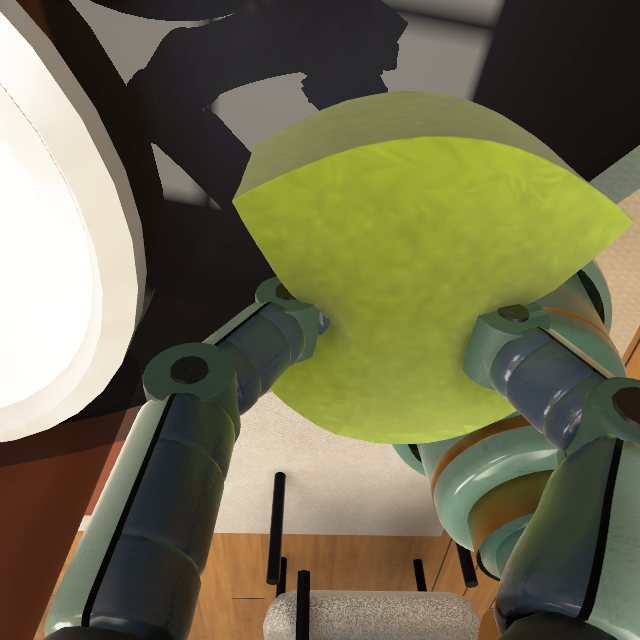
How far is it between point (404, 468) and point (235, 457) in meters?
0.52

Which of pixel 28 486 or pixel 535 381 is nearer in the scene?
pixel 535 381

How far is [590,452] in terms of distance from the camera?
0.06 metres

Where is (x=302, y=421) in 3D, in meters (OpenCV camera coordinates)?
(-0.049, 0.284, 1.377)

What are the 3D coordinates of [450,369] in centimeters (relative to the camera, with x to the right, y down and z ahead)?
(2.1, 0.8, 8.1)

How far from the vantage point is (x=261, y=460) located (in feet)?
4.87

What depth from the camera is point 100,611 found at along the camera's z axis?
40 millimetres

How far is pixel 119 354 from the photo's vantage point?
206mm

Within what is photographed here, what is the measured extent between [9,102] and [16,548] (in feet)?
0.95

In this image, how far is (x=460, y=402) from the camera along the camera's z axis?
8.6cm

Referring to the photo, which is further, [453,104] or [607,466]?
[453,104]

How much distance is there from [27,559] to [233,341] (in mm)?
339

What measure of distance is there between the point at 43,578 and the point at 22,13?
324 millimetres

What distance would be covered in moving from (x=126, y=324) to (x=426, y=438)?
144 mm

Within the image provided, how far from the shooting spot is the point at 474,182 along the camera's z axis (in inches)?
2.46

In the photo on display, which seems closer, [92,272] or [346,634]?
[92,272]

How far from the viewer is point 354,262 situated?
68 mm

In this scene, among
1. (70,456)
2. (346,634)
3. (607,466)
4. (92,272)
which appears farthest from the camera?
(346,634)

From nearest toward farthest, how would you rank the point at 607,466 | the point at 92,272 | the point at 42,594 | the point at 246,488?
1. the point at 607,466
2. the point at 92,272
3. the point at 42,594
4. the point at 246,488

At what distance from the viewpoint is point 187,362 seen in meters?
0.06

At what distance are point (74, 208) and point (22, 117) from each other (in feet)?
0.10

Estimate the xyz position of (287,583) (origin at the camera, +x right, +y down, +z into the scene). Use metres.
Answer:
(-0.133, 1.075, 2.005)

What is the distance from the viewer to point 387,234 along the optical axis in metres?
0.07
